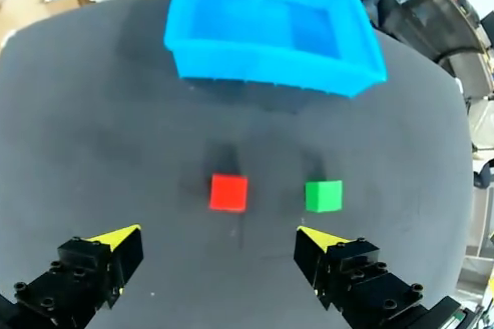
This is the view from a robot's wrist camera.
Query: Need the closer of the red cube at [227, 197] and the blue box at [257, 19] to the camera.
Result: red cube
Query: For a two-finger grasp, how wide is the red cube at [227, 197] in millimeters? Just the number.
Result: 31
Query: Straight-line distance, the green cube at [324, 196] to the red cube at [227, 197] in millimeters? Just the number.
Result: 96
